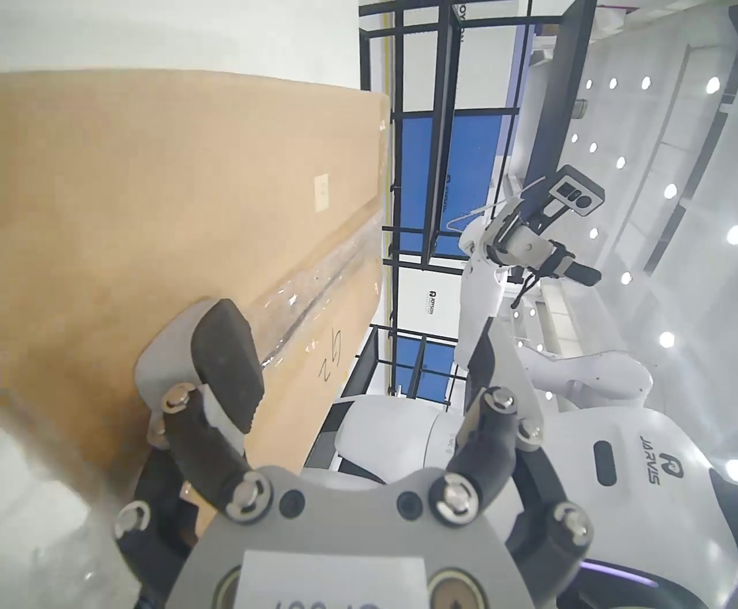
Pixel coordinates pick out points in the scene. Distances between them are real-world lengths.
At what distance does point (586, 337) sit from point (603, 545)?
207.61 inches

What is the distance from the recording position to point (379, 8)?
689 mm

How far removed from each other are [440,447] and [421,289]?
10.274ft

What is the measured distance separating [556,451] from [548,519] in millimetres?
484

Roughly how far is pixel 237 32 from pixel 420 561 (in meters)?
0.410

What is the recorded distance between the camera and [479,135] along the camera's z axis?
2498 millimetres

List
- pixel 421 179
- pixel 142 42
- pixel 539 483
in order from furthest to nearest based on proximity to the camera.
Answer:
pixel 421 179, pixel 142 42, pixel 539 483

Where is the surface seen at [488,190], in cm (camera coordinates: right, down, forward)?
(136.8, -120.2, 274.2)

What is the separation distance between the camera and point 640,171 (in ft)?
11.759

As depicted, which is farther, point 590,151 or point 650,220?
point 590,151

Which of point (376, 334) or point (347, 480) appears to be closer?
point (347, 480)

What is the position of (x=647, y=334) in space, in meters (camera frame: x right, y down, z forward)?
(4.104, 0.351, 3.576)

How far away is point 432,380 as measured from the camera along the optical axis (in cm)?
342.0

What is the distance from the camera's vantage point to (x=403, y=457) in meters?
0.508

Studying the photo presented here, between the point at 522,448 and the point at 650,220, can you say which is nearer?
the point at 522,448

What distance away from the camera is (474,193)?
9.213ft

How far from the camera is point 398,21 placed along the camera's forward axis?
2.215 meters

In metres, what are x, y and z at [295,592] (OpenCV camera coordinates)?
(-0.009, 0.047, 0.042)

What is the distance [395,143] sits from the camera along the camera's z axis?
112.22 inches

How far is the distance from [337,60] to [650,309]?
516.9 centimetres

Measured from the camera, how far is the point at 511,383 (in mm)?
88

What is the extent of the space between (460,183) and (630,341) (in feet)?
11.996

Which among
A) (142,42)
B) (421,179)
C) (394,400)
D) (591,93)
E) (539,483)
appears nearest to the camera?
(539,483)
